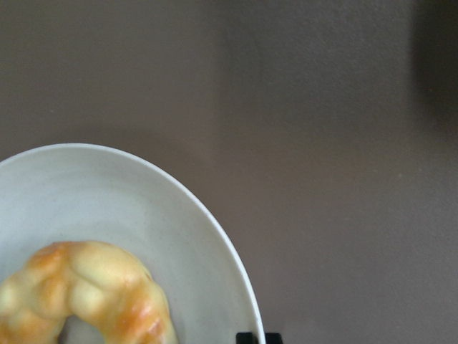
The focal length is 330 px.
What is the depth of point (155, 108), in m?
0.172
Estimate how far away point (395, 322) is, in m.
0.148
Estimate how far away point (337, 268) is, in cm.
15.3
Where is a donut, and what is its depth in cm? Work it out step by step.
Position in the image: (93, 281)
Endpoints: (88, 241), (88, 322)
Size in pixels = 322 − 241 = 81 px
True size ≈ 3.6 cm
Depth = focal length × true size / size in pixels = 330 × 3.6 / 81 = 14.7 cm
